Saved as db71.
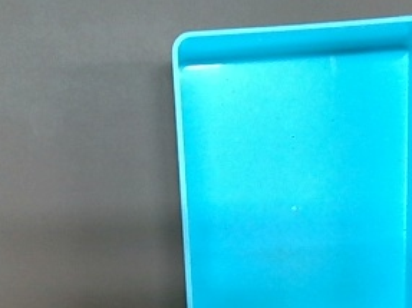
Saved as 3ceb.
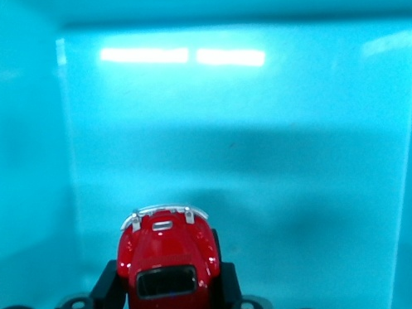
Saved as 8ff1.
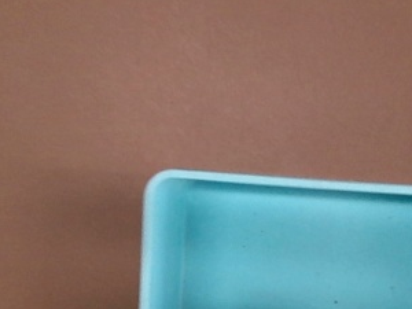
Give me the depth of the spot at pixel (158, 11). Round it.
37 cm
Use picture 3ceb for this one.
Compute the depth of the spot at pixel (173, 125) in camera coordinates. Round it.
21 cm
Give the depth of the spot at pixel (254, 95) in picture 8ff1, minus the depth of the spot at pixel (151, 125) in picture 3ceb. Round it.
16 cm
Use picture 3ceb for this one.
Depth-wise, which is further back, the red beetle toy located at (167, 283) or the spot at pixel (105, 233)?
the spot at pixel (105, 233)
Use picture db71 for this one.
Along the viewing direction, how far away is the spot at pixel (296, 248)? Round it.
56 cm
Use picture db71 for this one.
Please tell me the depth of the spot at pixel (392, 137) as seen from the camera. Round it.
57 cm
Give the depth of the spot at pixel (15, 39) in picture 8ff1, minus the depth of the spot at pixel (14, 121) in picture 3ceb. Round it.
21 cm
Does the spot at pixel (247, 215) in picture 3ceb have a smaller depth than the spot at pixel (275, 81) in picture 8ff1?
yes
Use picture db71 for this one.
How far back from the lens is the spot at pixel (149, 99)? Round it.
53 cm
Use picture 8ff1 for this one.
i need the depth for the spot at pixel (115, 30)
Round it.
37 cm
